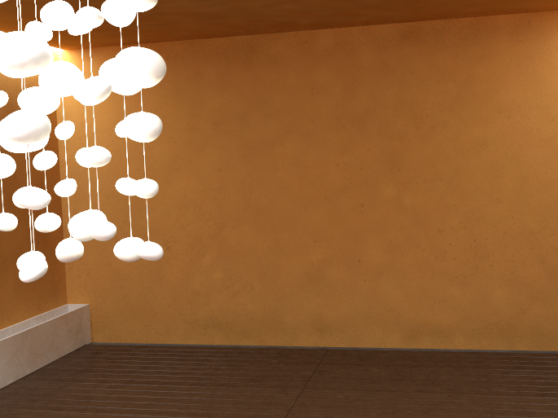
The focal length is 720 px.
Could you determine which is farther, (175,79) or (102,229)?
(175,79)

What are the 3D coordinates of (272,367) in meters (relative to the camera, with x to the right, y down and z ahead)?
(-0.06, 1.37, 6.28)

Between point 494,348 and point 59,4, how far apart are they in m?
5.33

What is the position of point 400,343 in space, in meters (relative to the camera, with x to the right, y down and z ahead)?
(1.14, 1.26, 6.76)

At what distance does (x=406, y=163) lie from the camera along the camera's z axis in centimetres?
662

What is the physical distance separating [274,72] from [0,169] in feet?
15.6

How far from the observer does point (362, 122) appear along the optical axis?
6.68 meters

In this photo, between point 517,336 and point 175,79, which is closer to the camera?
point 517,336

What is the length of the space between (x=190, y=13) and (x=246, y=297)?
2783mm

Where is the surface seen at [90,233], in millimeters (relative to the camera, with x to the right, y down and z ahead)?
(-533, 69, 2056)

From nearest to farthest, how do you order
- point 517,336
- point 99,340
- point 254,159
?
1. point 517,336
2. point 254,159
3. point 99,340

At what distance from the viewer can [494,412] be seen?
4948 millimetres

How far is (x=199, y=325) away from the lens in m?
7.21

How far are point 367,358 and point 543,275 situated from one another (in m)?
1.73

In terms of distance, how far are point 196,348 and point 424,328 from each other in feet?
7.18

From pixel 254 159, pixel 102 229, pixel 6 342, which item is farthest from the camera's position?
pixel 254 159

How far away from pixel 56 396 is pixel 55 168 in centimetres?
255

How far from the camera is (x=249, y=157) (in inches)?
274

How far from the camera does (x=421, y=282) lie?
21.9ft

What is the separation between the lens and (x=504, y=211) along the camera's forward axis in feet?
21.2

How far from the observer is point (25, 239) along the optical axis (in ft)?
22.4

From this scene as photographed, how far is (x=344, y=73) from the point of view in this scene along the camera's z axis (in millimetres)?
6692
